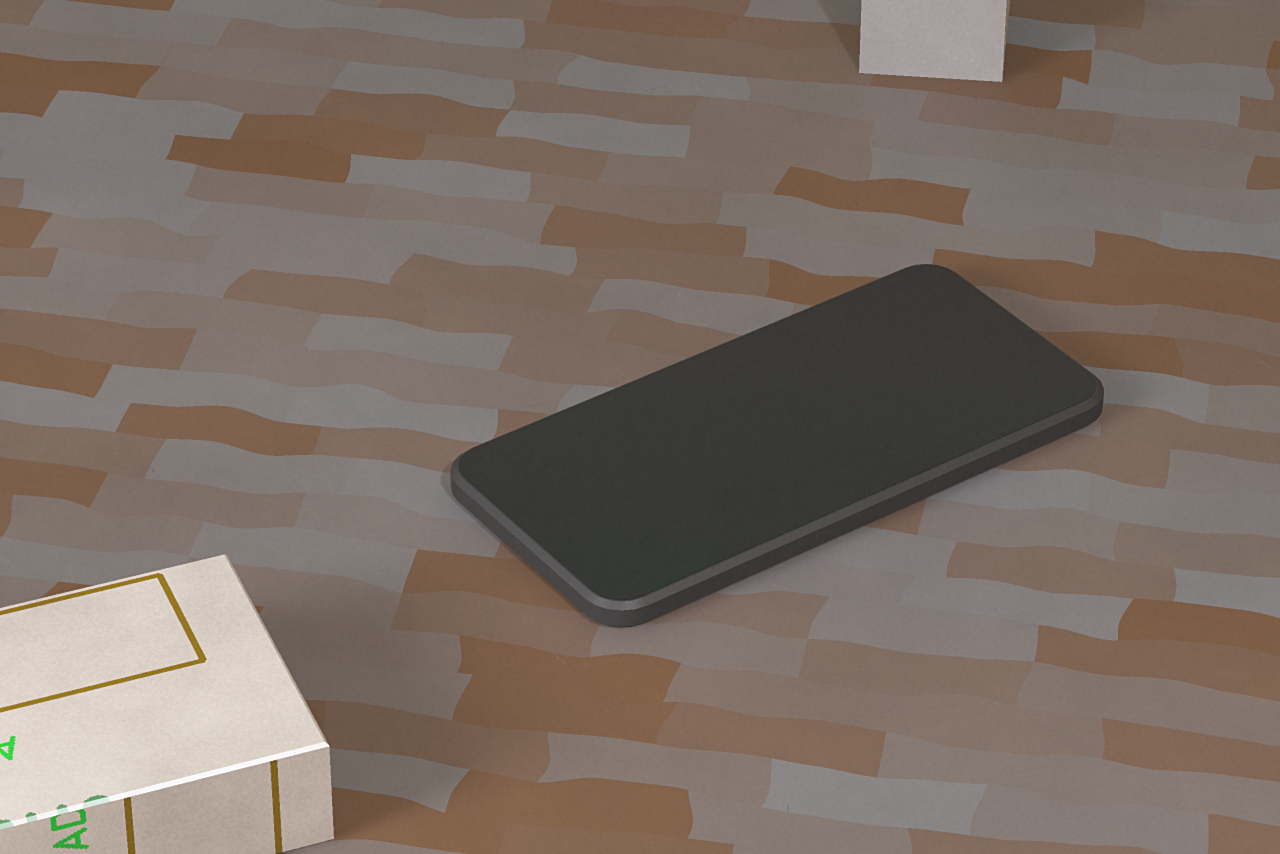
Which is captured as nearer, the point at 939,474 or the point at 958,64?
the point at 939,474

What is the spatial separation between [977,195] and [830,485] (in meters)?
0.149

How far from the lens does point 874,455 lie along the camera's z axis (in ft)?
3.829

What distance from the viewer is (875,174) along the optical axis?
1285 millimetres

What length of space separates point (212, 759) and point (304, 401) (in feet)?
0.583

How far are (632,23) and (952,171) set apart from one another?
0.117 m

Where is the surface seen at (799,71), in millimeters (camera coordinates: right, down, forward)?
(45, -101, 1327)

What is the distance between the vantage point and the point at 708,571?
1.130m

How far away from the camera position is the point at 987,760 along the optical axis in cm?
108.6

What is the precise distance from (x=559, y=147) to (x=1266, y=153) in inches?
7.68

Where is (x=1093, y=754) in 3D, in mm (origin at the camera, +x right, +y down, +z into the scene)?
(105, 76, 1088)

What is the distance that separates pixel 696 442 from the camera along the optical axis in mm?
1171

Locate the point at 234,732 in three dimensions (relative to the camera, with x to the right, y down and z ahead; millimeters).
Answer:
(-91, 68, 1048)

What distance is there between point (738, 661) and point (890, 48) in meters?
0.266

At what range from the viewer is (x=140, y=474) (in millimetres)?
1174

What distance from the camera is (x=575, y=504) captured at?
1151 millimetres

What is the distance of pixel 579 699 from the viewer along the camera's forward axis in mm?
1103

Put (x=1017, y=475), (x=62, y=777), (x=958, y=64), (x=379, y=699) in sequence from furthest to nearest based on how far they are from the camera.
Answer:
(x=958, y=64)
(x=1017, y=475)
(x=379, y=699)
(x=62, y=777)

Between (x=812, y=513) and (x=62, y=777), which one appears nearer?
(x=62, y=777)

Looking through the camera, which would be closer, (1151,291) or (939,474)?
(939,474)

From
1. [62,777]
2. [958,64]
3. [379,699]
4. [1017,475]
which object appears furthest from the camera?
[958,64]

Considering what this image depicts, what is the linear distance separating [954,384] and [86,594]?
23.8 cm

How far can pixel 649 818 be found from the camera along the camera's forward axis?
106.9cm
